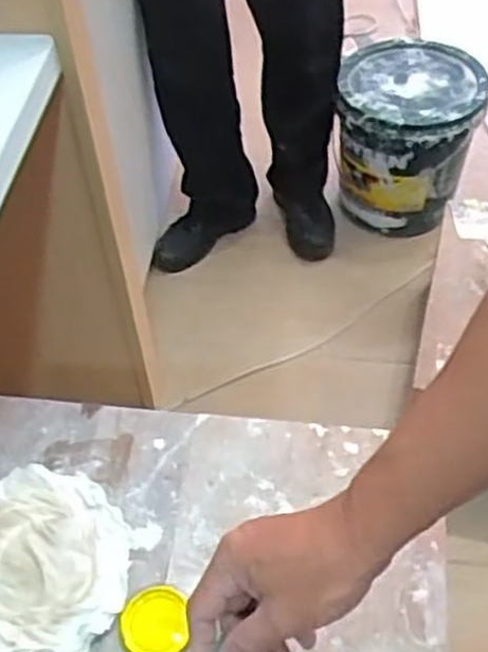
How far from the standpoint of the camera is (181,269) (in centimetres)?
181.7

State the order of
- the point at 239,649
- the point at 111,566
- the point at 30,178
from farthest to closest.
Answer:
the point at 30,178
the point at 111,566
the point at 239,649

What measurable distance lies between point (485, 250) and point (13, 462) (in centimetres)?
101.2

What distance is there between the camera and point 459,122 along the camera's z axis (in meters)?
1.619

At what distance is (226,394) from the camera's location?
157.7 centimetres

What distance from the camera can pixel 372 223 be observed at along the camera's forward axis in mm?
1837

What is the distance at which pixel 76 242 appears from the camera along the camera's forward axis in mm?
1196

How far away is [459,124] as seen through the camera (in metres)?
1.619

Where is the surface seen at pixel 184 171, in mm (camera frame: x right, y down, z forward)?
(-128, -331, 1676)

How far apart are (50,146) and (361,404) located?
90.7 centimetres

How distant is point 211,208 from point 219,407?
0.468 meters

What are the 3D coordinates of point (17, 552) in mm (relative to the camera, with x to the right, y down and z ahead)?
(-195, 195, 663)

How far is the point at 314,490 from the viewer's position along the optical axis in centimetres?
70.8

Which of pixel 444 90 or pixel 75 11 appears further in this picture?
pixel 444 90

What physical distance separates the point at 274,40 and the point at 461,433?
1.275 metres

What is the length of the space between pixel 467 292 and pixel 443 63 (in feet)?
1.996

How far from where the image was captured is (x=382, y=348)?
5.468 ft

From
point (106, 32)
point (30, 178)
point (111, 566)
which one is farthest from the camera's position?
point (106, 32)

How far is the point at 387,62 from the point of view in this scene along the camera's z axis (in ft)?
5.755

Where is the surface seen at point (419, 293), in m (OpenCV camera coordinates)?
(0.380, -0.071, 1.717)

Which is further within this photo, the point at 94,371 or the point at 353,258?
the point at 353,258

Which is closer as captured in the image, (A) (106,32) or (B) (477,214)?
(A) (106,32)

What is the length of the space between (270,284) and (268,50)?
49.6 centimetres
